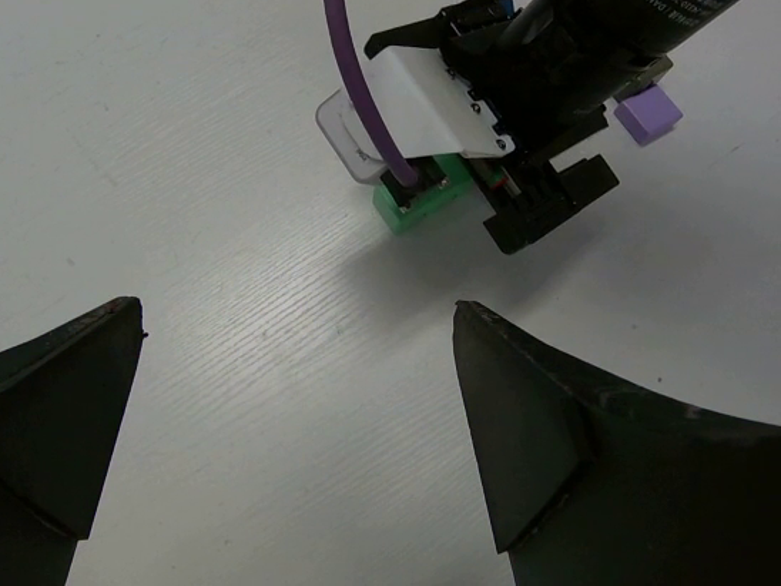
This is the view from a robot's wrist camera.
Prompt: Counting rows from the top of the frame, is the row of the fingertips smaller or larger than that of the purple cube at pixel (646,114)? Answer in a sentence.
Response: The row number is larger for the fingertips.

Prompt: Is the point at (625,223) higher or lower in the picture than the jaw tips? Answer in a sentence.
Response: The point at (625,223) is higher in the picture.

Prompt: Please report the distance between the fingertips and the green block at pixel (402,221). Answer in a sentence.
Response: The green block at pixel (402,221) is located 22.2 centimeters from the end effector's fingertips.

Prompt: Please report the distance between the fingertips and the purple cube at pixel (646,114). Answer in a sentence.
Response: The purple cube at pixel (646,114) is located 34.5 centimeters from the end effector's fingertips.

